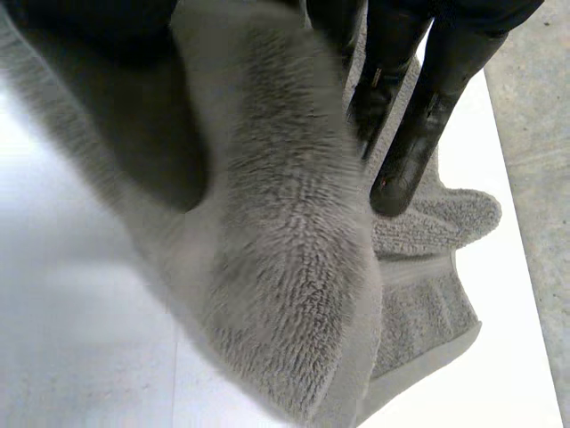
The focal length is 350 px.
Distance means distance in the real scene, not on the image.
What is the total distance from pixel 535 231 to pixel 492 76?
28.0 cm

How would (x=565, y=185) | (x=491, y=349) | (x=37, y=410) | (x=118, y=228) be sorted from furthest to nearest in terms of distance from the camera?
(x=565, y=185) → (x=491, y=349) → (x=118, y=228) → (x=37, y=410)

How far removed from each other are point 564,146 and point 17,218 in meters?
0.649

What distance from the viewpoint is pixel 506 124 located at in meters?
0.578

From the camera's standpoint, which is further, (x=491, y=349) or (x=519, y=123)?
(x=519, y=123)

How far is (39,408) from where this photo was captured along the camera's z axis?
0.382ft

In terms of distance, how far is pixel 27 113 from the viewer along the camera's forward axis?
130 mm

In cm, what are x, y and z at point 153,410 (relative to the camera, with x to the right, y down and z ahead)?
(-5.1, 8.0, 13.9)

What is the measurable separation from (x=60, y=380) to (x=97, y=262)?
4.3 centimetres

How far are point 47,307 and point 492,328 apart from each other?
41.8 cm

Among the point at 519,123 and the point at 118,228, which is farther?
the point at 519,123

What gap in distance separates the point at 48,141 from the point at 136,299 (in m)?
0.071

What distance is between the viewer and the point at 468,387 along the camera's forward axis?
1.032ft

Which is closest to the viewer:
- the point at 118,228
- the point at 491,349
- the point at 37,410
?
the point at 37,410

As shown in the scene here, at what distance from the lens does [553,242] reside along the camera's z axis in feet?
1.646

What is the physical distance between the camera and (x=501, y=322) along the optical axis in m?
0.404

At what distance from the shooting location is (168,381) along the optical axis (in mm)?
145

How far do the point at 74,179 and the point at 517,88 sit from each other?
26.41 inches

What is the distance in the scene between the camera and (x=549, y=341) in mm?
486

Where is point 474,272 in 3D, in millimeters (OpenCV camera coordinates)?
(213, 68, 387)

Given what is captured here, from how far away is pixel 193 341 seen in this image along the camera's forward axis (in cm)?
15.6

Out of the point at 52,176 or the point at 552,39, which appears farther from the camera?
the point at 552,39

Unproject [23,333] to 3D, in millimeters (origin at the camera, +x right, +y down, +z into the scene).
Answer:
(-88, 42, 119)
